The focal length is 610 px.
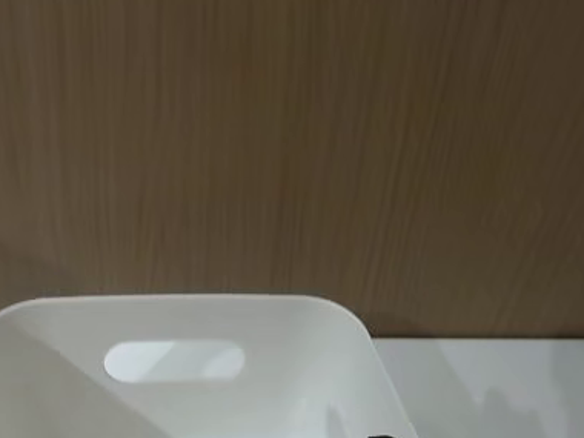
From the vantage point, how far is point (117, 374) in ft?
1.08

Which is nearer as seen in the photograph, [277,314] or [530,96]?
[277,314]

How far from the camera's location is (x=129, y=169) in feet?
1.29

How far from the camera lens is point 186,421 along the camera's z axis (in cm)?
35.3

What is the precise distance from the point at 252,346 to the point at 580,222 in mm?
270

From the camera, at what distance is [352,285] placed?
1.522 feet

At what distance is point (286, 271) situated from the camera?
45.0 centimetres

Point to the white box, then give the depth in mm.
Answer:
[155,308], 313 mm

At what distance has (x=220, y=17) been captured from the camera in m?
0.36

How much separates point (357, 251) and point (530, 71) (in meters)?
0.16

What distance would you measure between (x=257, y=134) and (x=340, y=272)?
0.418 ft

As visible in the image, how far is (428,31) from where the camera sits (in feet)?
1.24

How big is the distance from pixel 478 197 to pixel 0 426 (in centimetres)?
33.8

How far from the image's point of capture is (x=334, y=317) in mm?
329

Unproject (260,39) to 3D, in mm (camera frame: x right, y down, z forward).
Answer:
(-19, -105, 365)

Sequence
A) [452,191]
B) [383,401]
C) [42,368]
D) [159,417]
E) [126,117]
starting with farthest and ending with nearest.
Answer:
[452,191], [126,117], [159,417], [42,368], [383,401]

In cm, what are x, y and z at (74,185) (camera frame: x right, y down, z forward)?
(-14.4, -2.3, 39.3)

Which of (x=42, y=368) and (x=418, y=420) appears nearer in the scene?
(x=42, y=368)
